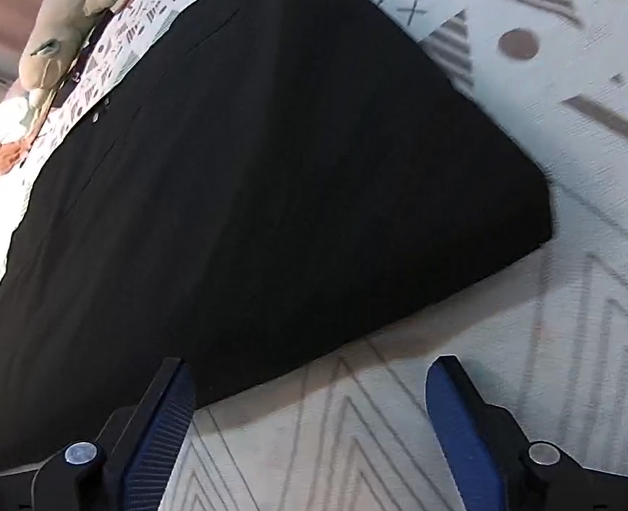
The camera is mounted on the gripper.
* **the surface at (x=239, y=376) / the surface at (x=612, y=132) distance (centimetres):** 14.6
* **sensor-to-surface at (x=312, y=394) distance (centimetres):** 14.7
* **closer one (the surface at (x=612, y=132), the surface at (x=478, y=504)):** surface at (x=478, y=504)
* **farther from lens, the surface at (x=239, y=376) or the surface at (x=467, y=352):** surface at (x=239, y=376)
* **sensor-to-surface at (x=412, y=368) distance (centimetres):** 12.6
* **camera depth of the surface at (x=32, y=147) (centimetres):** 83.5
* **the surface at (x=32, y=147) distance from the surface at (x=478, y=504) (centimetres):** 104.7
